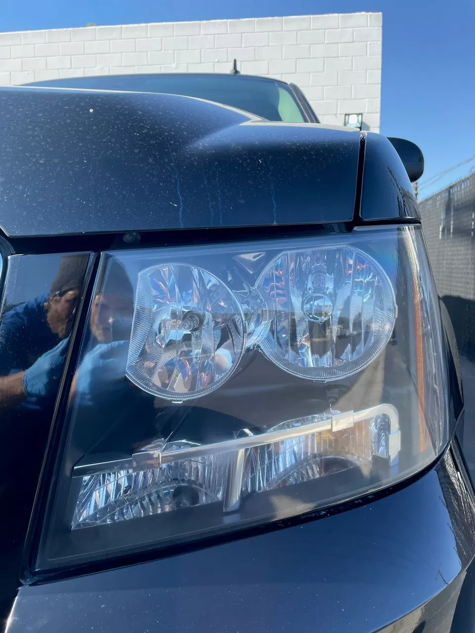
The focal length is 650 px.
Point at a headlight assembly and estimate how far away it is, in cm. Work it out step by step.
Position in the image: (246, 391)
Edges: (53, 486), (433, 296)
Size in the image = √((433 − 53)² + (486 − 296)²) = 425 px
True size ≈ 42.0 cm
Depth = focal length × true size ÷ size in the image = 650 × 42.0 ÷ 425 = 64.2 cm
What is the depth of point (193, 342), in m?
0.63
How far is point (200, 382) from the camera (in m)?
0.64
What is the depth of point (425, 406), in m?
0.71
